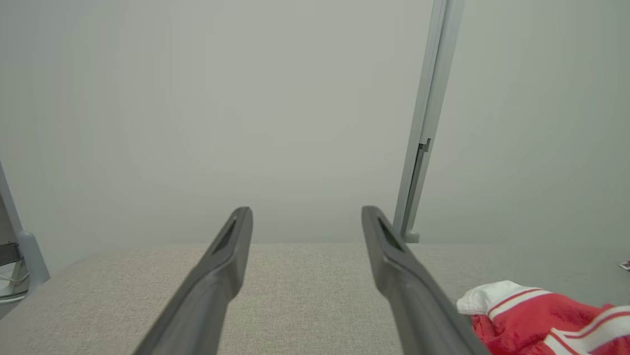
[request] Based on this photo, what's the distance between the point at (12, 341) and the point at (394, 14)? Give it in meters.
[reply] About 0.763 m.
[request] Based on this photo, what's the distance between the point at (118, 96) and the point at (424, 160)? Give it in meters.
[reply] About 0.705 m.
[request] Based on this photo, what's the distance between the point at (262, 41) and the point at (551, 4)? Give it in meters.
[reply] About 0.659 m.
[request] Quick one: depth of the point at (242, 100)? Give it in meters.
[reply] Estimated at 0.595 m.
[request] Give the depth of the point at (424, 160) relative to the camera. Give it in meters.
[reply] The depth is 0.698 m.
[request] What's the depth to the point at (262, 41)? Give it in meters.
[reply] Maybe 0.562 m.
[request] please estimate depth for the point at (12, 341)
Give it in meters.
[reply] Depth: 0.251 m.
